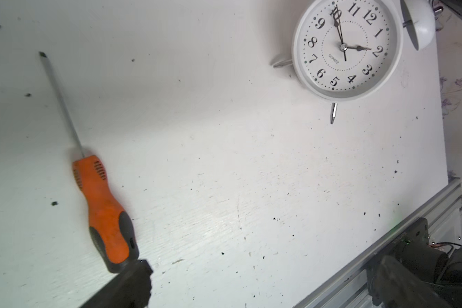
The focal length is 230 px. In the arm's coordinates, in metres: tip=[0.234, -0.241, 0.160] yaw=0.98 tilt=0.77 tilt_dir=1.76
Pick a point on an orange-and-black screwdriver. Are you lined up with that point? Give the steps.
Orange-and-black screwdriver: at (112, 228)
Spot straight below the gripper: (174, 201)
Error right in the image ≈ -0.049 m
Error up in the image ≈ -0.008 m
Image right, in the arm's axes = (cos(yaw), sin(yaw)) = (cos(0.98), sin(0.98)) = (0.557, 0.830)
Image up, in the arm's axes = (-sin(yaw), cos(yaw)) = (-0.830, 0.557)
Move = error right × image right + error up × image up = -0.049 × (0.557, 0.830) + (-0.008) × (-0.830, 0.557) = (-0.021, -0.045) m
Target = tip + move = (0.234, -0.241) + (-0.021, -0.045) = (0.213, -0.286) m
Length of the move = √((-0.021)² + (-0.045)²) = 0.050 m
Lined up (within 0.02 m)? 0.050 ≥ 0.02, so no
